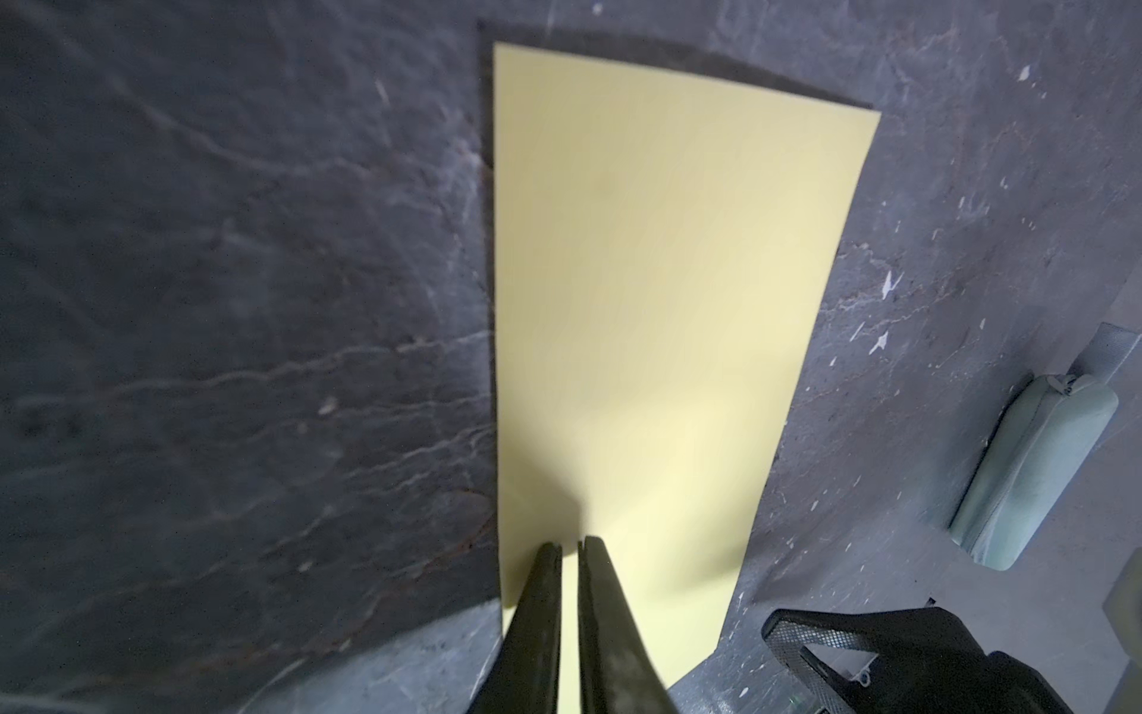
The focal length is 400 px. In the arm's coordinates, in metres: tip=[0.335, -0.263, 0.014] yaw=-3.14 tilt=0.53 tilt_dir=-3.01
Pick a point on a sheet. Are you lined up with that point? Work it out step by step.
Sheet: at (649, 296)
Going straight down, the gripper lands at: (557, 556)
Gap right in the image ≈ 0.021 m
Gap up in the image ≈ 0.059 m
Image right, in the arm's axes = (cos(yaw), sin(yaw)) = (cos(-3.14), sin(-3.14)) = (-1.000, -0.002)
Image up, in the arm's axes = (-sin(yaw), cos(yaw)) = (0.002, -1.000)
Move = gap right × image right + gap up × image up = 0.021 × (-1.000, -0.002) + 0.059 × (0.002, -1.000) = (-0.021, -0.059) m
Target = tip + move = (0.335, -0.263) + (-0.021, -0.059) = (0.314, -0.322) m
Distance to move = √((-0.021)² + (-0.059)²) = 0.063 m
Lined up (within 0.02 m)? 0.063 ≥ 0.02, so no
